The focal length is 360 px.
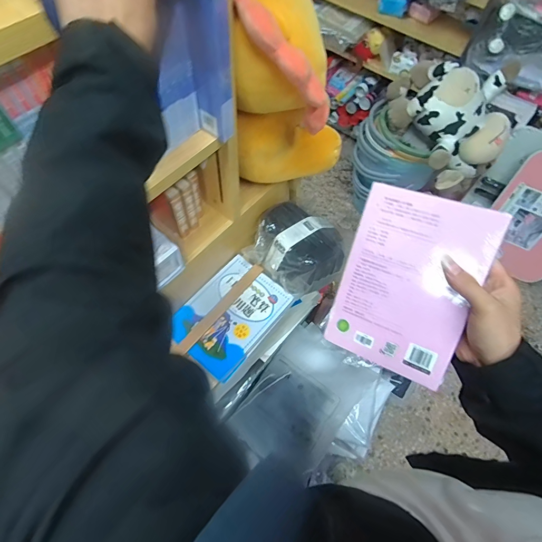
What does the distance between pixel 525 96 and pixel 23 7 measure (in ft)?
5.950

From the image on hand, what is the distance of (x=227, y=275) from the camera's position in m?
1.025

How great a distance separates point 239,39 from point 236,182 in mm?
305

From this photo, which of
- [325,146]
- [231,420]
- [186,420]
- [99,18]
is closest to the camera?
[186,420]

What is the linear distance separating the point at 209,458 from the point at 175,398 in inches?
1.44

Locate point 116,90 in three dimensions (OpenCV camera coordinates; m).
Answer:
(-0.125, -0.146, 0.290)

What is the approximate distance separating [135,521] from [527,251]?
6.799ft

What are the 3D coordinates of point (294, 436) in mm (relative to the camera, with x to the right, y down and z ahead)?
(69, 489, 1063)

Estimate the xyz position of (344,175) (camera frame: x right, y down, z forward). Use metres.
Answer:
(0.428, -0.561, 2.106)

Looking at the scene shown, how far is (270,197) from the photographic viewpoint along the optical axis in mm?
1035

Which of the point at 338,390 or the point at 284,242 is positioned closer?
the point at 284,242

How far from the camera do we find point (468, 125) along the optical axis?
55.37 inches

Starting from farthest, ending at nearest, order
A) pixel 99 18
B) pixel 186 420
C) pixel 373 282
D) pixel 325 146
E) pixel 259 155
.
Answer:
pixel 325 146
pixel 259 155
pixel 373 282
pixel 99 18
pixel 186 420

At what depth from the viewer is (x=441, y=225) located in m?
0.399

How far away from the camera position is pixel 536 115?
1511 millimetres

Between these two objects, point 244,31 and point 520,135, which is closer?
point 244,31

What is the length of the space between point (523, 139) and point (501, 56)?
347mm

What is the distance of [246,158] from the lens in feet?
2.653

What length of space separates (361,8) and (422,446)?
6.645ft

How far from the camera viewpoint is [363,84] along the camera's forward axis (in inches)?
79.30

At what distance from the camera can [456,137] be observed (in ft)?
4.741

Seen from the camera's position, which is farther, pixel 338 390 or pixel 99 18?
pixel 338 390

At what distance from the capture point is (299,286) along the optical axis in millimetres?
997
